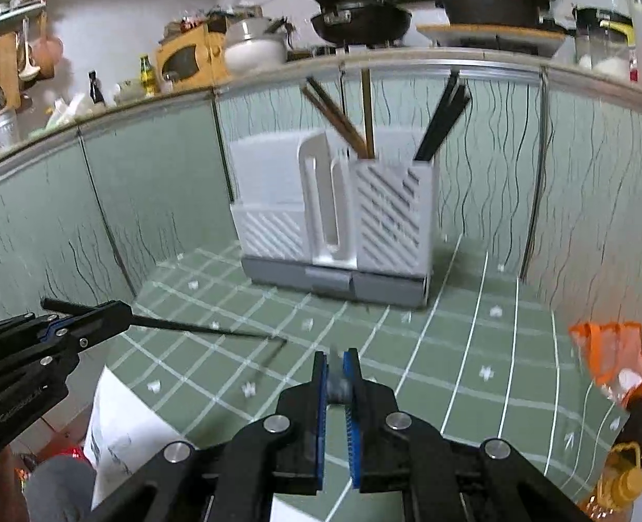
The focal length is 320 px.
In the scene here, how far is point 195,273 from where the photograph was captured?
1.529 feet

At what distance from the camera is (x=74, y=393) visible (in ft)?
2.036

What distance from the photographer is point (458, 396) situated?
9.34 inches

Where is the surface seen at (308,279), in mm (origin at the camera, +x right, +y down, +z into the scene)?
(-15, 22, 376)

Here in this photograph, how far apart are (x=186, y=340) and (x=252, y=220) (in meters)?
0.162

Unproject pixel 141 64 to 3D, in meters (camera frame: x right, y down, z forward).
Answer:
(-0.806, -0.897, 1.068)

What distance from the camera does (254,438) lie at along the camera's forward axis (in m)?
0.069

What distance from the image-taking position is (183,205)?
35.31 inches

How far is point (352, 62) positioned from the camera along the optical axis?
63.4cm

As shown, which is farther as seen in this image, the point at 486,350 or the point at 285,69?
the point at 285,69

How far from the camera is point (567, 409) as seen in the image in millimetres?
192

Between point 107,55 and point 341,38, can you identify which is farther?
point 107,55

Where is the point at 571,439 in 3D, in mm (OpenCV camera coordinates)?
(211, 146, 175)

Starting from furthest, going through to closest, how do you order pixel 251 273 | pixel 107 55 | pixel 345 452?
pixel 107 55 → pixel 251 273 → pixel 345 452

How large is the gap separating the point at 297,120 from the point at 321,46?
525 millimetres

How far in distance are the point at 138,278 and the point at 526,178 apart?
997 mm

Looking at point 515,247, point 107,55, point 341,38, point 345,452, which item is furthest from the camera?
point 107,55

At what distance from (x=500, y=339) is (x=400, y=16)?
95.1 cm

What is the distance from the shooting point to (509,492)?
4.6cm

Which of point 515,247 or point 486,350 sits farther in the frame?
point 515,247

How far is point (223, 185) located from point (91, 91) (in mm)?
770

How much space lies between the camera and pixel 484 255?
1.404 ft

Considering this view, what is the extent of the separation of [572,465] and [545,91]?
607 mm
